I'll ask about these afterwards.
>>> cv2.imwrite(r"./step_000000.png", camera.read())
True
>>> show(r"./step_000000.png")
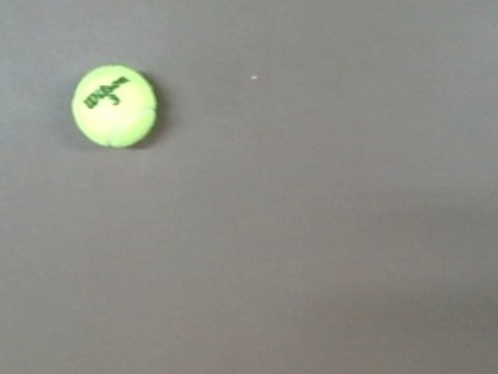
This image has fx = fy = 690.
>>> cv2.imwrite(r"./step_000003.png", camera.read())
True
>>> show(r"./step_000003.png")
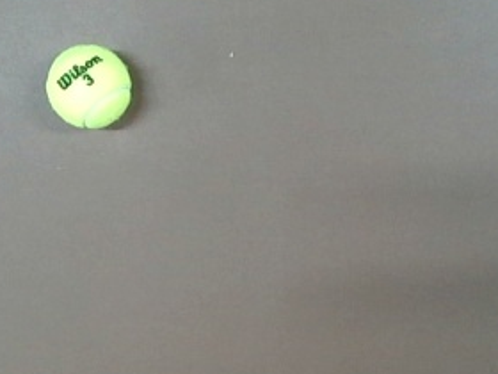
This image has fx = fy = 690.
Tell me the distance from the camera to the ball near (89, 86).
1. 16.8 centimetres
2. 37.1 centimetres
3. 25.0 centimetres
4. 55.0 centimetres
4
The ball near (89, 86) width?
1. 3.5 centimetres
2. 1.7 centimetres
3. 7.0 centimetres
3
